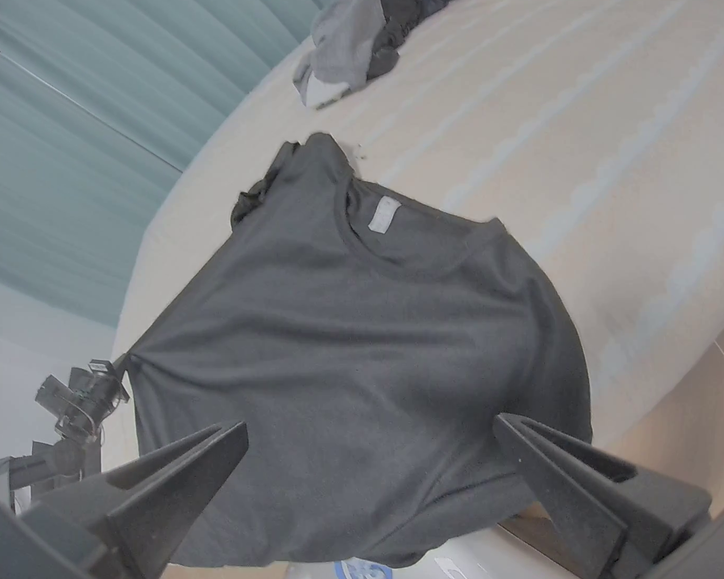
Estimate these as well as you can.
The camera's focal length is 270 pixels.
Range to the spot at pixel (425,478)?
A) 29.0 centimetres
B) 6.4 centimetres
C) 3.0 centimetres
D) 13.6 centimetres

D) 13.6 centimetres

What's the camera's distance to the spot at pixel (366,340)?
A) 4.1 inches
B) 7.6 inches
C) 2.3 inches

B) 7.6 inches

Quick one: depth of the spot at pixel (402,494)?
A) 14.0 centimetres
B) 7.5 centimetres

A) 14.0 centimetres

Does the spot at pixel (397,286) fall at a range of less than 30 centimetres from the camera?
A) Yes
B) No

A) Yes

